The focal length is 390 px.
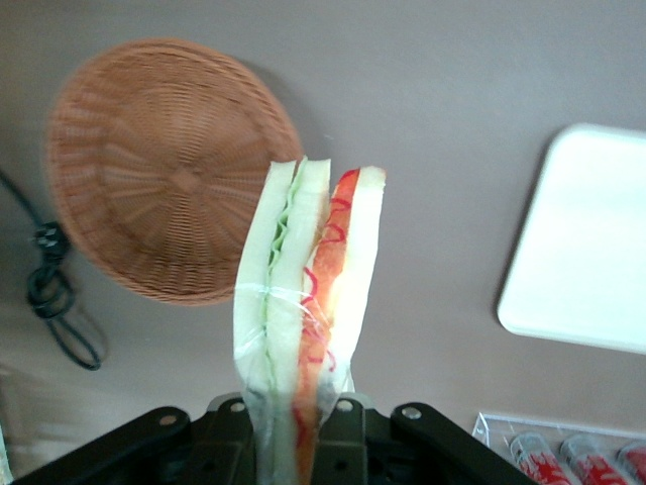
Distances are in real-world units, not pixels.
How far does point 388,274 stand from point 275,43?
0.301m

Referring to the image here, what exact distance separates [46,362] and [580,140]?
78.0 cm

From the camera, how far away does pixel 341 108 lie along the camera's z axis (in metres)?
0.442

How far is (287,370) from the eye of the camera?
4.95 inches

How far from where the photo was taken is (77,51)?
1.433 feet

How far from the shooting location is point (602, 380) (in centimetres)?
54.6

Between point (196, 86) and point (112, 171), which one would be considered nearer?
point (196, 86)

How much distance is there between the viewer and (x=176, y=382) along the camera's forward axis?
58.5 centimetres

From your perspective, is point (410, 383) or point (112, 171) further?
point (410, 383)

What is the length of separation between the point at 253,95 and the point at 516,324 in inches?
17.01

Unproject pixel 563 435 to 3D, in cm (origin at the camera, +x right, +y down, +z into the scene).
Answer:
(35.1, 27.8, 57.4)

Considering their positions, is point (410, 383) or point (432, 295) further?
point (410, 383)

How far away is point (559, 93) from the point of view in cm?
42.6

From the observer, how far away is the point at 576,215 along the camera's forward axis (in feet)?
1.530

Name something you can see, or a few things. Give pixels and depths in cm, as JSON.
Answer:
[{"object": "basket", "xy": [167, 167], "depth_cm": 46.3}, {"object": "sandwich", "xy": [308, 303], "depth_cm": 13.3}, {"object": "cream tray", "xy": [586, 243], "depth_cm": 47.7}]

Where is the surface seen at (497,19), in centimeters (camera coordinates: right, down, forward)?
(17.9, -23.8, 40.5)

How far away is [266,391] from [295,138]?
0.321 metres

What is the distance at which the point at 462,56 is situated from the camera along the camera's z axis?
1.373ft
